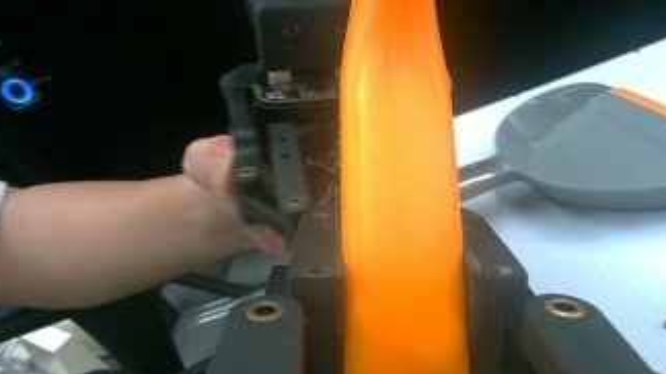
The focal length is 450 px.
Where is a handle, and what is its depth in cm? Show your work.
Pixel: (401, 255)
Edges: (341, 247), (462, 245)
Apparent size = √((462 - 341)² + (247 - 245)²) = 121 px
Physical size ≈ 2.3 cm
Depth = focal length × physical size / apparent size = 450 × 2.3 / 121 = 8.6 cm
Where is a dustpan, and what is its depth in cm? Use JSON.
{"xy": [630, 151], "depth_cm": 33.6}
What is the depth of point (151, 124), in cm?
102.7
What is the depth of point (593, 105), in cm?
39.5
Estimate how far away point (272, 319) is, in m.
0.07
